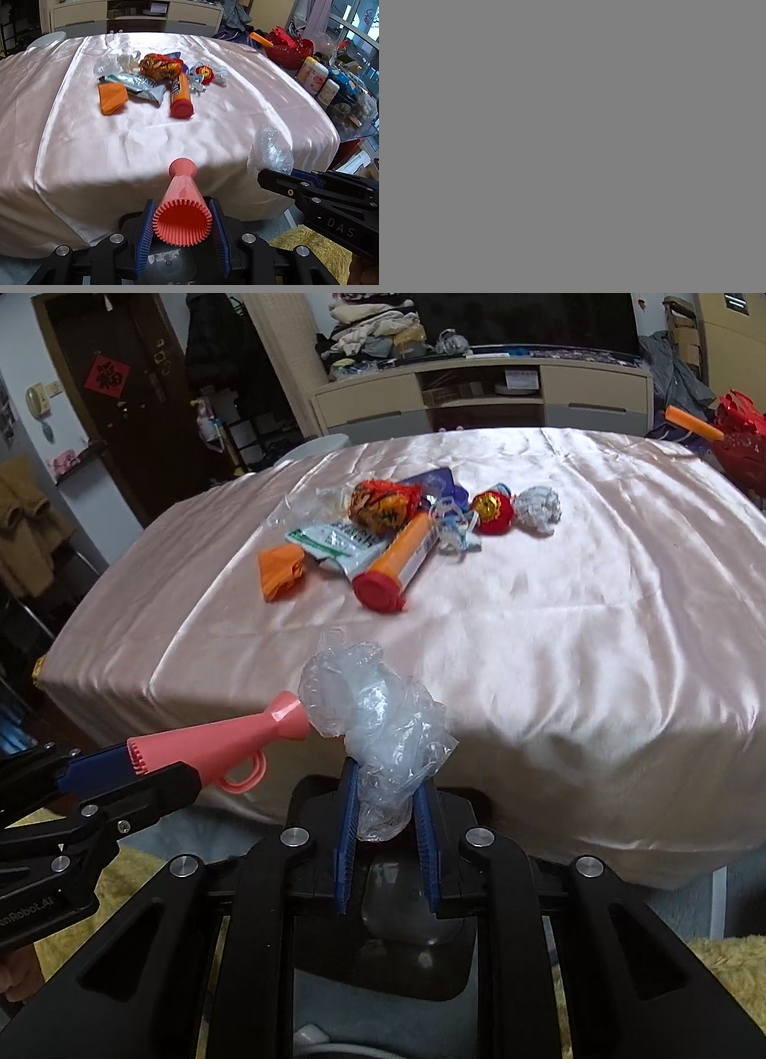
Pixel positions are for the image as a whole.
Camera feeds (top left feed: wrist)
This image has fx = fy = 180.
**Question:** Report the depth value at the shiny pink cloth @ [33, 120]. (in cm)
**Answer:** 20.2 cm.

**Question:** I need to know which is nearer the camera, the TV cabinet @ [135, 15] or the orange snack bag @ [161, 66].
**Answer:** The orange snack bag.

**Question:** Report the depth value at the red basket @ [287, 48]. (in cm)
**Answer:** 47.6 cm.

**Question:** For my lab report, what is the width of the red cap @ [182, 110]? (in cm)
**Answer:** 3.1 cm.

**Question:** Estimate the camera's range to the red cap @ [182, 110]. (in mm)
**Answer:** 247 mm.

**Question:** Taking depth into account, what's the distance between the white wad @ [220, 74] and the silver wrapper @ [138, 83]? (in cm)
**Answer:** 16.0 cm.

